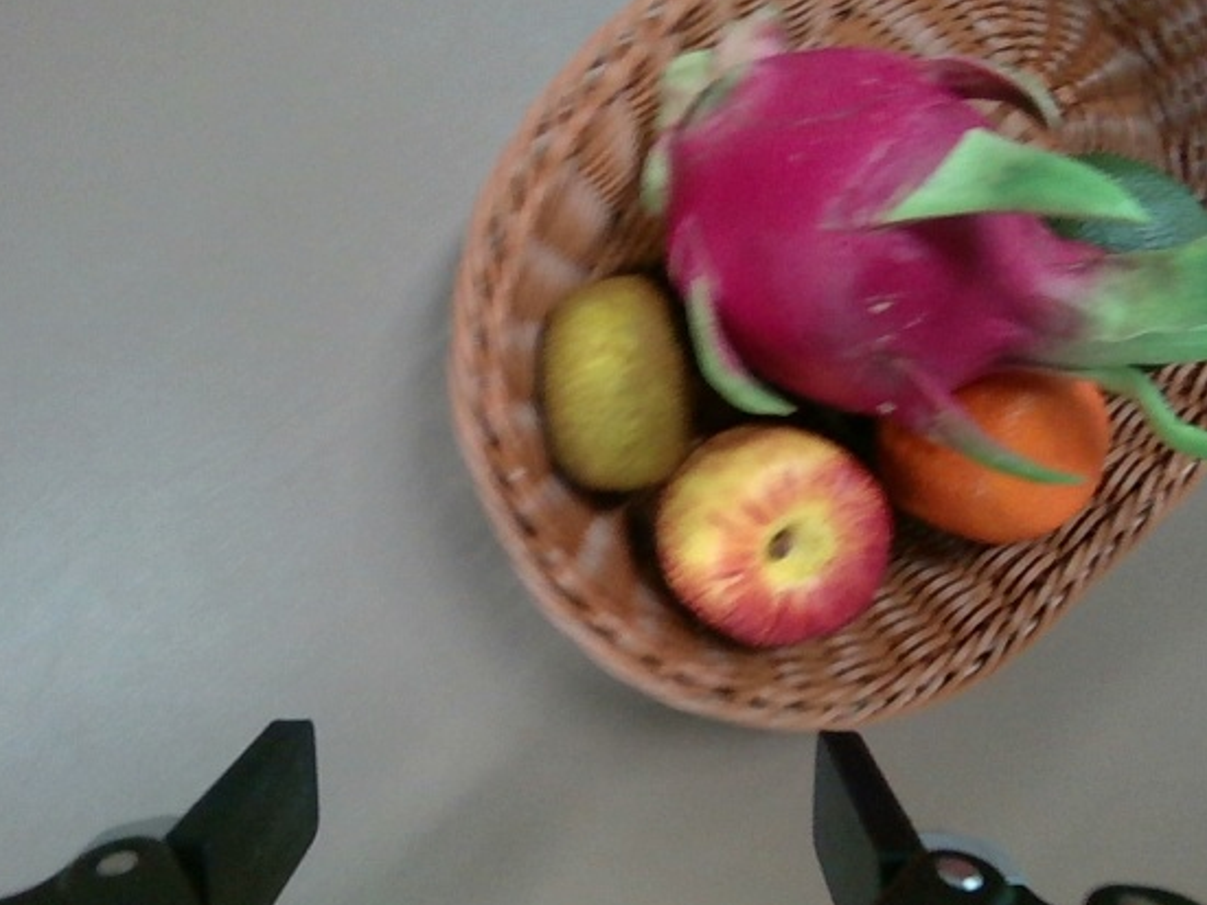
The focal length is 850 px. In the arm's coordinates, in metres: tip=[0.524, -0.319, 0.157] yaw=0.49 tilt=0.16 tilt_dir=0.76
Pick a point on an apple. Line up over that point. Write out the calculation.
Apple: at (769, 537)
Where the gripper would land: (528, 600)
Error right in the image ≈ 0.071 m
Error up in the image ≈ 0.033 m
Image right, in the arm's axes = (cos(yaw), sin(yaw)) = (cos(0.49), sin(0.49)) = (0.882, 0.471)
Image up, in the arm's axes = (-sin(yaw), cos(yaw)) = (-0.471, 0.882)
Move = error right × image right + error up × image up = 0.071 × (0.882, 0.471) + 0.033 × (-0.471, 0.882) = (0.047, 0.063) m
Goal = tip + move = (0.524, -0.319) + (0.047, 0.063) = (0.571, -0.256) m
Length of the move = √(0.047² + 0.063²) = 0.079 m
Lined up to begin with (within 0.02 m)? 0.079 ≥ 0.02, so no
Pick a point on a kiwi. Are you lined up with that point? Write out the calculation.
Kiwi: at (616, 386)
Where the gripper would land: (528, 600)
Error right in the image ≈ 0.025 m
Error up in the image ≈ 0.079 m
Image right, in the arm's axes = (cos(yaw), sin(yaw)) = (cos(0.49), sin(0.49)) = (0.882, 0.471)
Image up, in the arm's axes = (-sin(yaw), cos(yaw)) = (-0.471, 0.882)
Move = error right × image right + error up × image up = 0.025 × (0.882, 0.471) + 0.079 × (-0.471, 0.882) = (-0.015, 0.081) m
Goal = tip + move = (0.524, -0.319) + (-0.015, 0.081) = (0.509, -0.238) m
Length of the move = √((-0.015)² + 0.081²) = 0.082 m
Lined up (within 0.02 m)? 0.082 ≥ 0.02, so no
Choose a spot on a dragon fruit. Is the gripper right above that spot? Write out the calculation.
Dragon fruit: at (855, 250)
Where the gripper would land: (528, 600)
Error right in the image ≈ 0.083 m
Error up in the image ≈ 0.112 m
Image right, in the arm's axes = (cos(yaw), sin(yaw)) = (cos(0.49), sin(0.49)) = (0.882, 0.471)
Image up, in the arm's axes = (-sin(yaw), cos(yaw)) = (-0.471, 0.882)
Move = error right × image right + error up × image up = 0.083 × (0.882, 0.471) + 0.112 × (-0.471, 0.882) = (0.020, 0.138) m
Goal = tip + move = (0.524, -0.319) + (0.020, 0.138) = (0.544, -0.181) m
Length of the move = √(0.020² + 0.138²) = 0.139 m
Lined up (within 0.02 m)? 0.139 ≥ 0.02, so no
